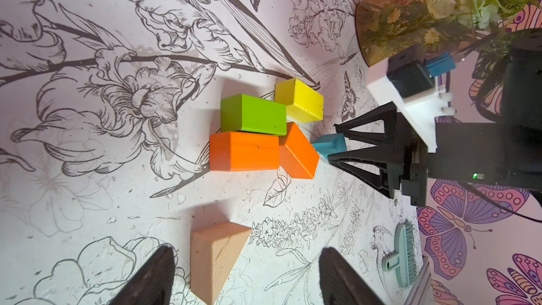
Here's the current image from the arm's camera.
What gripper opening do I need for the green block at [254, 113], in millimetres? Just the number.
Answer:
29
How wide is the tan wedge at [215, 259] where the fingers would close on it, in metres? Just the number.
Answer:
0.036
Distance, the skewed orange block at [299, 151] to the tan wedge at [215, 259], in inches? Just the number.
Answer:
5.0
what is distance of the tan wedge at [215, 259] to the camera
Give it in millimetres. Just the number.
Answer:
165
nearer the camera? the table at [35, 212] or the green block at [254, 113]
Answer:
table
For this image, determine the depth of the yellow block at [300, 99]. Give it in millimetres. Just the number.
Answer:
258
